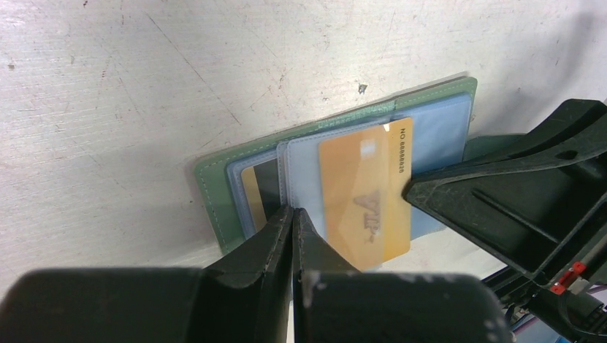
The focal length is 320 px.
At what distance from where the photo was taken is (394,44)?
0.485 ft

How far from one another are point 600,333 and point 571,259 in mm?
304

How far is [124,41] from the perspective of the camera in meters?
0.100

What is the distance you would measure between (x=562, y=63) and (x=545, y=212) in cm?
12.3

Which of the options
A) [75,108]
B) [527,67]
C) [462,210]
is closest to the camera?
[75,108]

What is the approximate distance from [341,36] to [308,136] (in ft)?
0.146

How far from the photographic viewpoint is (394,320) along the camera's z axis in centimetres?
2.9

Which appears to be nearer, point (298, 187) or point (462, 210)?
point (298, 187)

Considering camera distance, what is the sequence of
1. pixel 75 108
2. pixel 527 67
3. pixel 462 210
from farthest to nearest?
pixel 527 67
pixel 462 210
pixel 75 108

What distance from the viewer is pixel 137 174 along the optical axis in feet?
0.390

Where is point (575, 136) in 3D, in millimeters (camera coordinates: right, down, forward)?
(142, -18, 163)

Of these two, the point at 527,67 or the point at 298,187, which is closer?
the point at 298,187

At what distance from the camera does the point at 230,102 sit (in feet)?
0.406

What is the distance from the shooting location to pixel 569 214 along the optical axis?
16.0 centimetres

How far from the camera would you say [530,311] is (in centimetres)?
40.1

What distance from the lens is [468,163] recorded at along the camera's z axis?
176 millimetres

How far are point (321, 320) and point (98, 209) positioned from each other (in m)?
0.119

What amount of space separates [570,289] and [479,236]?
1.85 inches

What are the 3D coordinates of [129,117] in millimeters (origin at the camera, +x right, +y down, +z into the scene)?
(-60, -19, 110)

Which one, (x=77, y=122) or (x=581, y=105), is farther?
(x=581, y=105)

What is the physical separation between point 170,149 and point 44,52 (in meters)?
0.047

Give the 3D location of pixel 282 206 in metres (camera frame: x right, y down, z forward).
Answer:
(-0.009, 0.016, 0.142)

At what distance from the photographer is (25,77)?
0.092 meters
